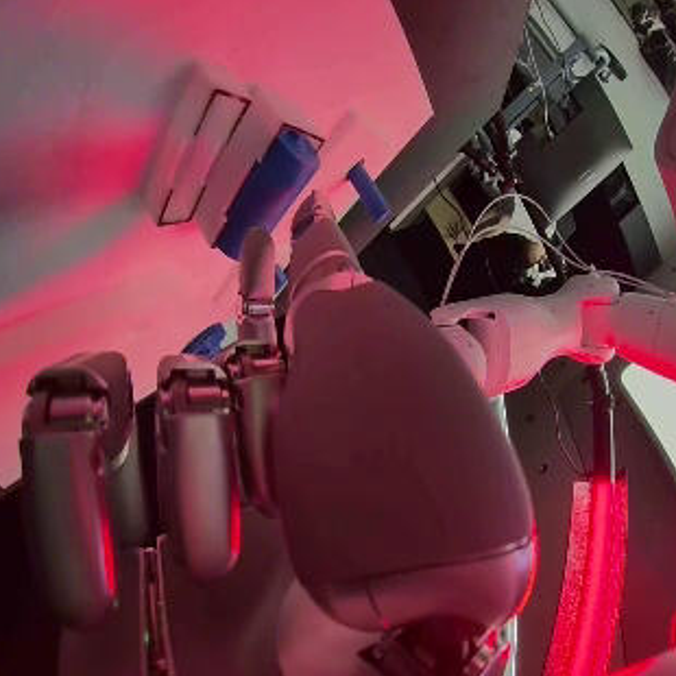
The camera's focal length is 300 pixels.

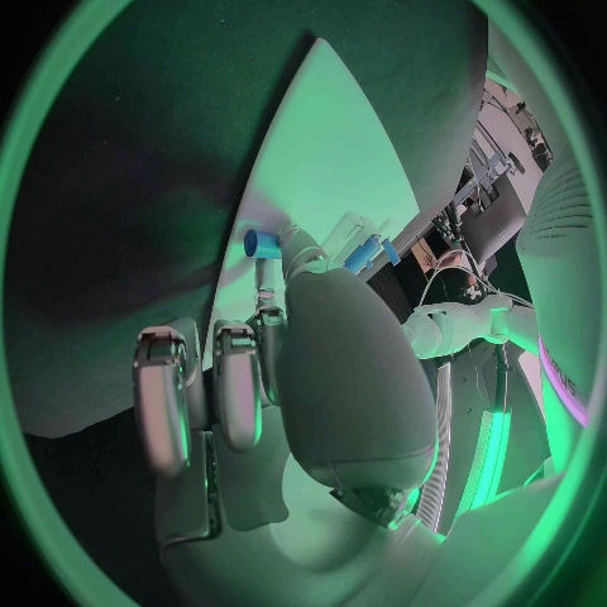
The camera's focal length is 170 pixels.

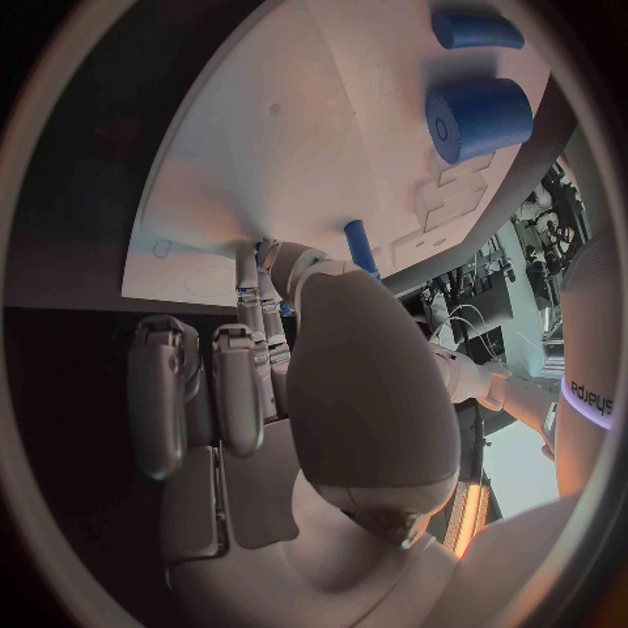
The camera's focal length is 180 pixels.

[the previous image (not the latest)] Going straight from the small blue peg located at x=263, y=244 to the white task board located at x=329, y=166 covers 2 inches.
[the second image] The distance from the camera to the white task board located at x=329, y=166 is 4 inches.
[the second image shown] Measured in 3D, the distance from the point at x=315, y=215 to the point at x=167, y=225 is 4 inches.
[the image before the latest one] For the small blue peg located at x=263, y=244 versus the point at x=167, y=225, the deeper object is the small blue peg located at x=263, y=244.
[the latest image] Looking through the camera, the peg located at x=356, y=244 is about 5 inches away.
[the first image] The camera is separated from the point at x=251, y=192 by 5 inches.
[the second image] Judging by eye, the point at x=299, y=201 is 4 inches from the camera.
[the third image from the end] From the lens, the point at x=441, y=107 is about 11 inches away.
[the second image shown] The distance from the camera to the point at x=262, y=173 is 3 inches.
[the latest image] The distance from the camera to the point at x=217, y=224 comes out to 4 inches.
